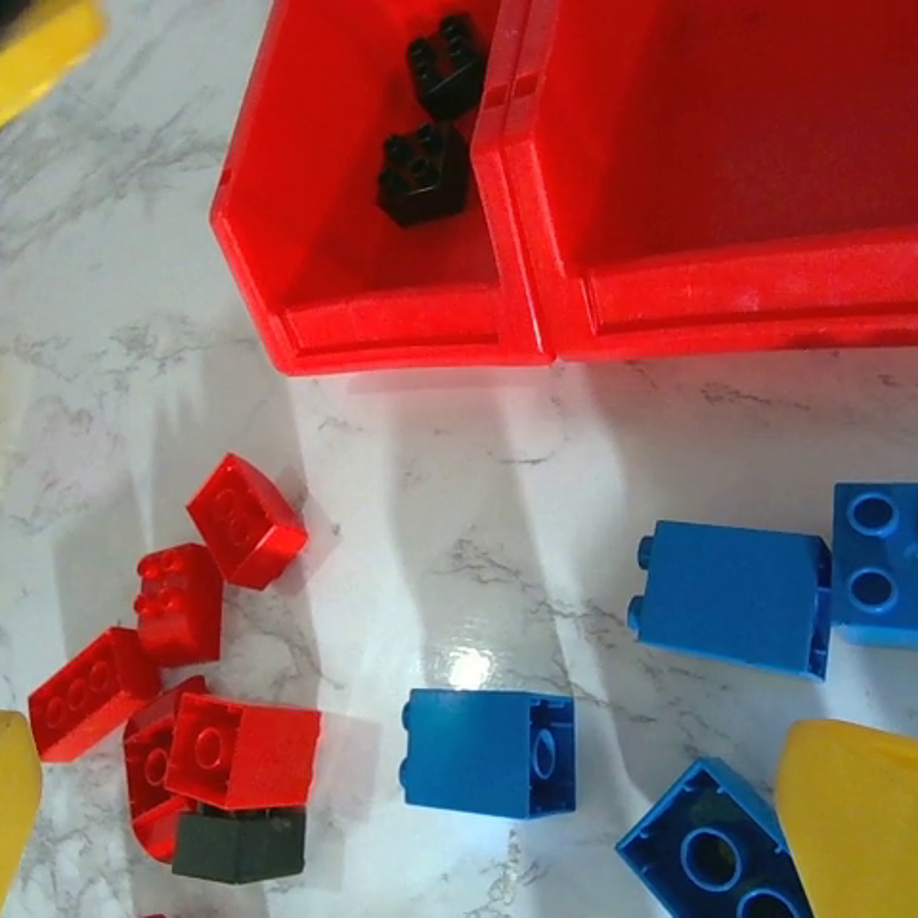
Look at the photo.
The small red plastic bricks seen at x=247, y=517 is placed, relative to the blue plastic bricks seen at x=729, y=593, to the left in this shot.
toward the small red plastic bricks seen at x=247, y=517, the camera-relative depth direction for the blue plastic bricks seen at x=729, y=593: farther
